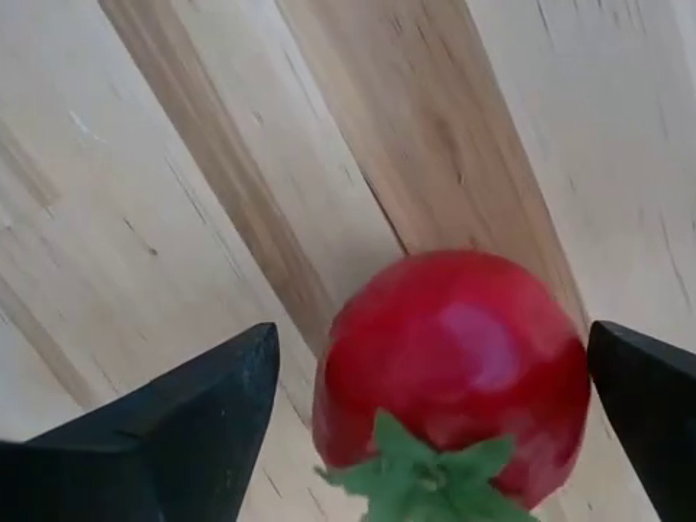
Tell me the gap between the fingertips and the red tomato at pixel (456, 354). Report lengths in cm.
Distance is 1.8cm.
